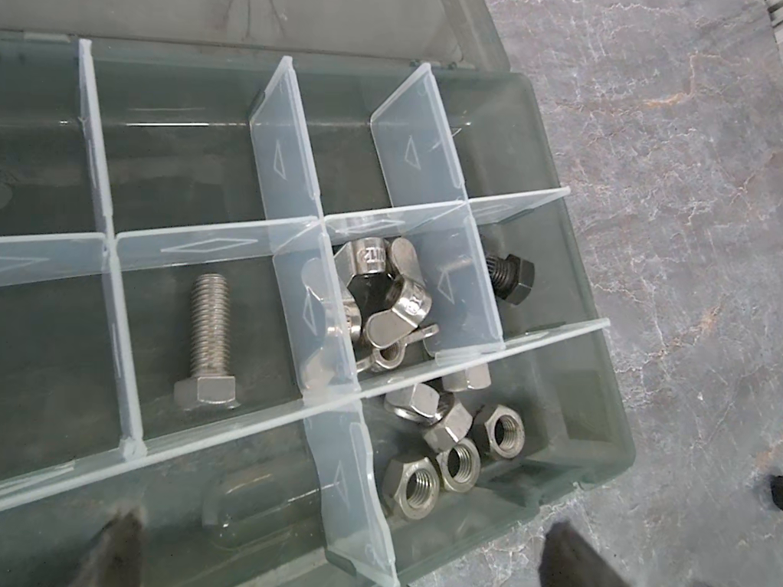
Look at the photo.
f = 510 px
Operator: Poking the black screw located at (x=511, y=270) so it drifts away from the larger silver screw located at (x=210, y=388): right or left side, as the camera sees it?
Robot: left
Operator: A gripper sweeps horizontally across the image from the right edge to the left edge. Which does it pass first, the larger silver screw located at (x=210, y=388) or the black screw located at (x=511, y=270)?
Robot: the black screw
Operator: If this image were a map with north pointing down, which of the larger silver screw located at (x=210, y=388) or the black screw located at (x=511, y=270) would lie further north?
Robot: the larger silver screw
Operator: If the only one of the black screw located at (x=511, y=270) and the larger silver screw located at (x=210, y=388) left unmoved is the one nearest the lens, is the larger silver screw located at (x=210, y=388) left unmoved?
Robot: yes
